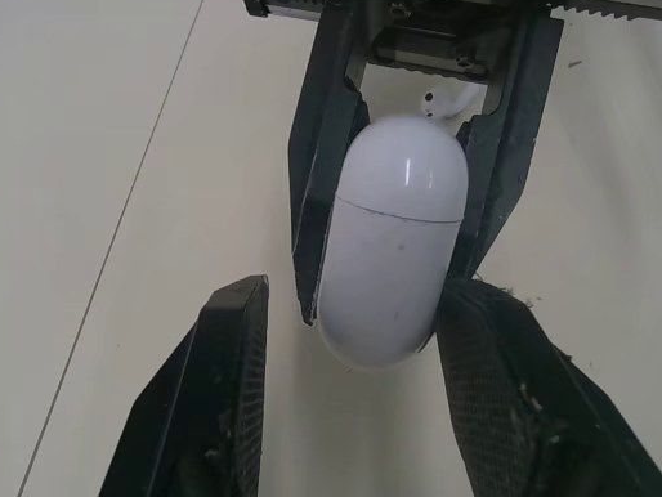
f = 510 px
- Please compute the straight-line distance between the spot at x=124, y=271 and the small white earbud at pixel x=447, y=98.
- 7.3 inches.
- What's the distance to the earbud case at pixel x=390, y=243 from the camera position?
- 3.2 inches.
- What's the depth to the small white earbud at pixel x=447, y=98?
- 10.1 inches.
